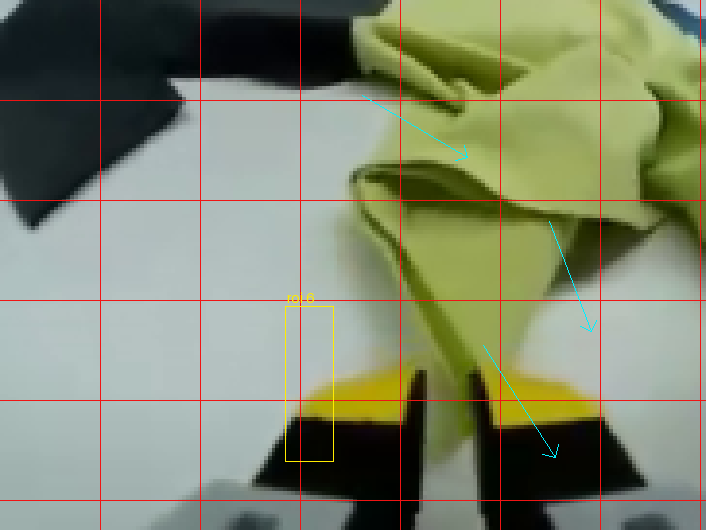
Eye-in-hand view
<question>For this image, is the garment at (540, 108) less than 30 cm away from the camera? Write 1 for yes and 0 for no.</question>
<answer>1</answer>
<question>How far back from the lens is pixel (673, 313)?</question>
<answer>The camera is separated from pixel (673, 313) by 17.5 cm.</answer>
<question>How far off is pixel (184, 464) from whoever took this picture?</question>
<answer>Judging by eye, pixel (184, 464) is 13.6 cm from the camera.</answer>
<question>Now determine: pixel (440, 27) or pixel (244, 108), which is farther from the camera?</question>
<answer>Seen from the camera, of pixel (440, 27) and pixel (244, 108) the further one is pixel (440, 27).</answer>
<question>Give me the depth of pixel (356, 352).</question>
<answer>The scene depth at pixel (356, 352) is 16.1 cm.</answer>
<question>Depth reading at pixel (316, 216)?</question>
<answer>The z-distance from the camera to pixel (316, 216) is 18.7 cm.</answer>
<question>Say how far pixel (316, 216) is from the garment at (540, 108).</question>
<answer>Between pixel (316, 216) and the garment at (540, 108), the distance is 10.0 cm.</answer>
